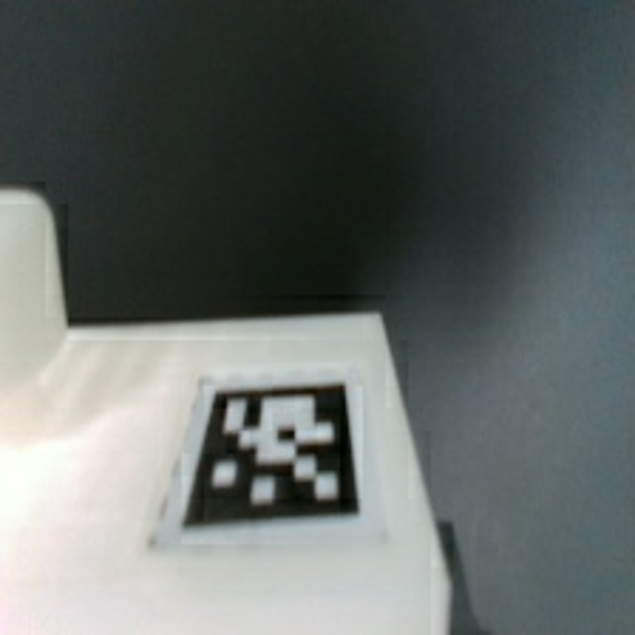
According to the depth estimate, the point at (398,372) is 10.6 centimetres from the camera.
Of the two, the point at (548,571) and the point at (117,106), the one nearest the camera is the point at (117,106).
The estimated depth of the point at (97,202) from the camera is 9.5 centimetres.
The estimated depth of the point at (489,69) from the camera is 9.6 centimetres.
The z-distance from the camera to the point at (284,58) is 9.3 centimetres.
